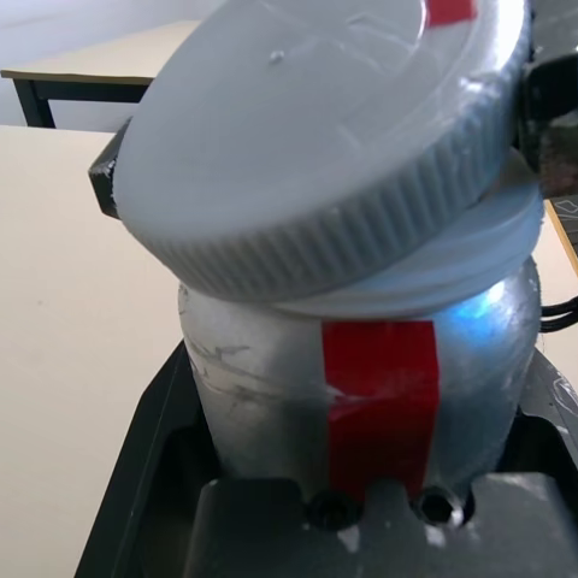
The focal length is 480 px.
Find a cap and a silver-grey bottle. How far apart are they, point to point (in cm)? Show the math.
Cap: at (319, 131), depth ≈ 5.7 cm
Silver-grey bottle: at (367, 351), depth ≈ 6.2 cm
Gap across the image ≈ 2.8 cm
Depth gap = 6.2 - 5.7 = 0.5 cm
Straight-line distance = sqrt(gap across the image^2 + depth gap^2) = sqrt(2.8^2 + 0.5^2) = 2.8 cm
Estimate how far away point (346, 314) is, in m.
0.061
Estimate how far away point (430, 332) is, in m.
0.063
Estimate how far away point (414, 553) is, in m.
0.053
